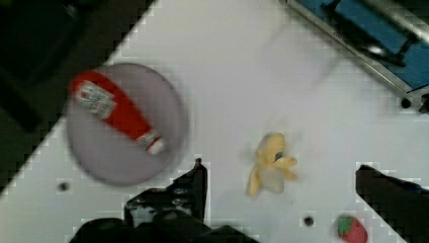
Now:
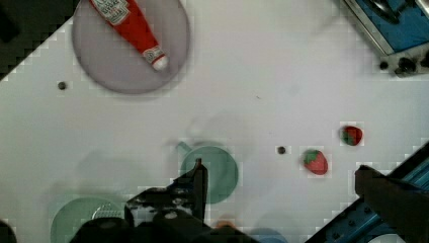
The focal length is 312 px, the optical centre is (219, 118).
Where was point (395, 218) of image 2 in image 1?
on the gripper
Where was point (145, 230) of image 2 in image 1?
on the gripper
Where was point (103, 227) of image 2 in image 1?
on the gripper
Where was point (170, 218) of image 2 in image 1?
on the gripper
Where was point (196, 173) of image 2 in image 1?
on the gripper
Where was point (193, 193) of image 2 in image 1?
on the gripper
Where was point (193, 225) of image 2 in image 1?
on the gripper
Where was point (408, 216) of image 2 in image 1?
on the gripper
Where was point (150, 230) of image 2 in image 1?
on the gripper
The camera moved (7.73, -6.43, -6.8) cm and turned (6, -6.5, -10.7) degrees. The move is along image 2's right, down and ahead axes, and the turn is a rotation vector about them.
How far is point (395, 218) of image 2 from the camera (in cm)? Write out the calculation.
Same point in image 1: it moves with the camera, so can't triangulate
Depth by eye ≈ 13.4 cm
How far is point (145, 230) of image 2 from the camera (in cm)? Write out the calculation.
Same point in image 1: it moves with the camera, so can't triangulate
Depth by eye ≈ 10.1 cm
